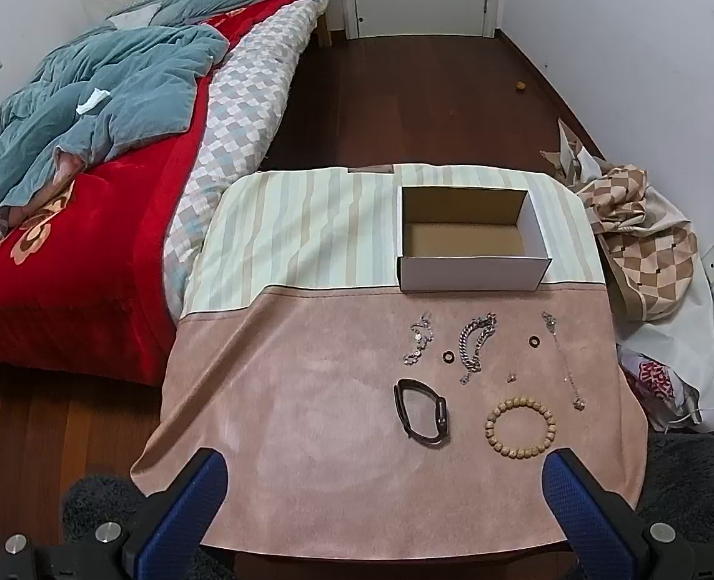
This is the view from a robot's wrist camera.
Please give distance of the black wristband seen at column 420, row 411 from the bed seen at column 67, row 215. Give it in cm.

roughly 73.8 cm

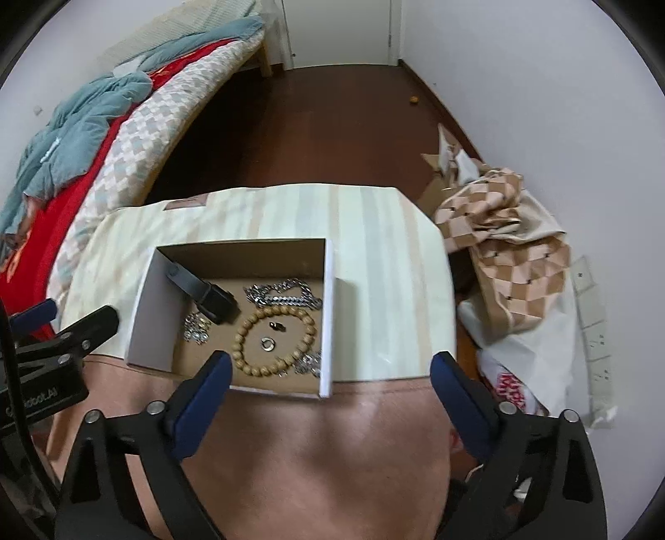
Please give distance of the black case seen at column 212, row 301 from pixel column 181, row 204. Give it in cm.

roughly 19.7 cm

